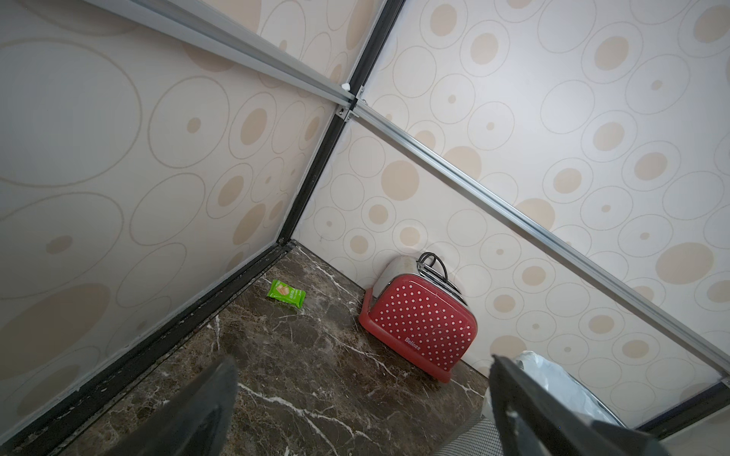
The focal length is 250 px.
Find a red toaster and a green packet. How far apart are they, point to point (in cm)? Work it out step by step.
Red toaster: pixel (416, 314), depth ≈ 61.7 cm
Green packet: pixel (282, 292), depth ≈ 59.1 cm
Offset across the image ≈ 32.2 cm
Depth offset = 61.7 − 59.1 = 2.6 cm
Straight-line distance = √(offset across the image² + depth offset²) = √(32.2² + 2.6²) = 32.3 cm
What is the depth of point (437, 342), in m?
0.625
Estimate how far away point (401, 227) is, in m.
0.754
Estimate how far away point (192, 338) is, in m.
0.424
